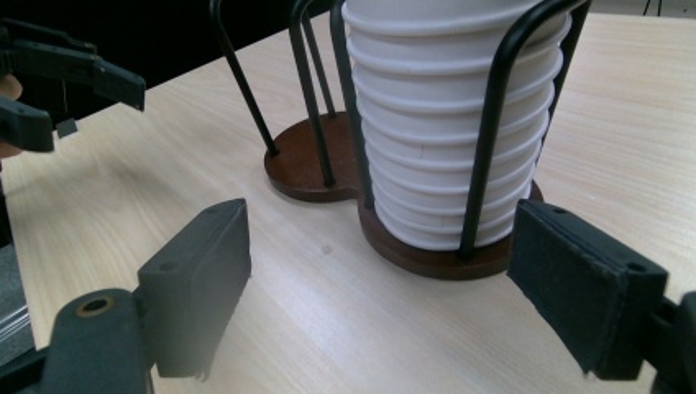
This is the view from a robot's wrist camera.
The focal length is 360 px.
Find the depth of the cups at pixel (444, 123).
It's 133 mm away.
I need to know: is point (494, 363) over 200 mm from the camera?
no
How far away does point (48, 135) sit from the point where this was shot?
Around 188 mm.
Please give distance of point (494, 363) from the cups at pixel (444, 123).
Estimated: 104 mm.
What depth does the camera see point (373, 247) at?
I'd estimate 206 mm.
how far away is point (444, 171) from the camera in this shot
Maybe 149 mm.
